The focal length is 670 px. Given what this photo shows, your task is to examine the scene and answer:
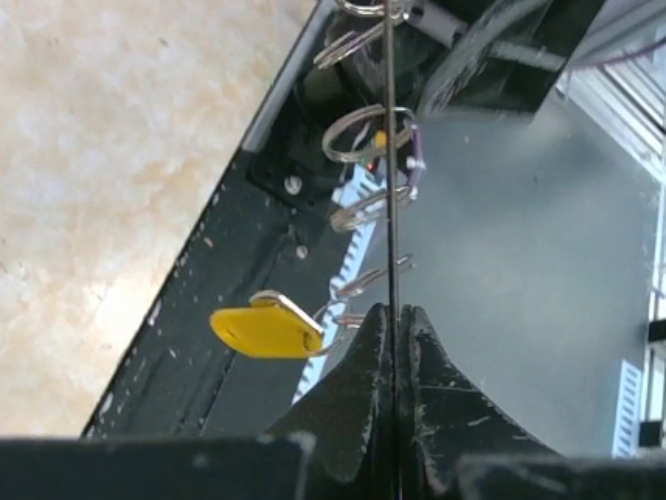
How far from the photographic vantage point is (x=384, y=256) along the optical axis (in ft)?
1.85

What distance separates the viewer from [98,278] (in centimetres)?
43.9

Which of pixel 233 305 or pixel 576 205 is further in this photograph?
pixel 576 205

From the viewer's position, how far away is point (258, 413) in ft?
1.53

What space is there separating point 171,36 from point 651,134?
66.7cm

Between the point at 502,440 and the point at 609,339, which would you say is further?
the point at 609,339

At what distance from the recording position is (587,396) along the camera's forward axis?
0.66 metres

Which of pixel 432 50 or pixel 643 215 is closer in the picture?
pixel 432 50

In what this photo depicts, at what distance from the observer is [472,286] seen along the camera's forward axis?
2.011ft

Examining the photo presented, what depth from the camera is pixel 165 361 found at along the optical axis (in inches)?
17.56

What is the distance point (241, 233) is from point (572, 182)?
1.394 feet

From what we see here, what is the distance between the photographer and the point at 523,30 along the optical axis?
0.20 m

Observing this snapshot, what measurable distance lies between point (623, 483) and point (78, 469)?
0.03 meters

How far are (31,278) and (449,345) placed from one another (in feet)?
1.08

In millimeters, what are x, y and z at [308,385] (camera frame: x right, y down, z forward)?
(-17, 98, 494)

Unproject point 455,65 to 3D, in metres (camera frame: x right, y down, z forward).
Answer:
(0.035, -0.052, 0.185)

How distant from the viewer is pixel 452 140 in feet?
2.14
